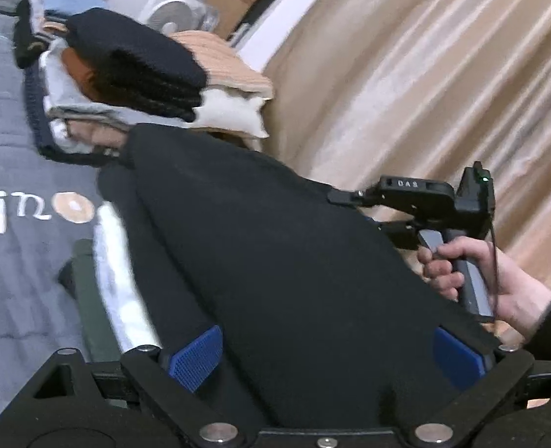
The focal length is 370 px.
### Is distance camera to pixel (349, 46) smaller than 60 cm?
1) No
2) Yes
1

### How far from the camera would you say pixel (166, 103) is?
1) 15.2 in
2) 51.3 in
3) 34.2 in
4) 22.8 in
4

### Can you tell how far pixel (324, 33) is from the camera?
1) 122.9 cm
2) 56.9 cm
1

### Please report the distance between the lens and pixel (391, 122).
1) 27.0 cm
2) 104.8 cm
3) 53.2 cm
2

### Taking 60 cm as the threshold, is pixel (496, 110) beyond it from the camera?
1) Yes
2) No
1

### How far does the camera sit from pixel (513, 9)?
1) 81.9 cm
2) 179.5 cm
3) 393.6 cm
1

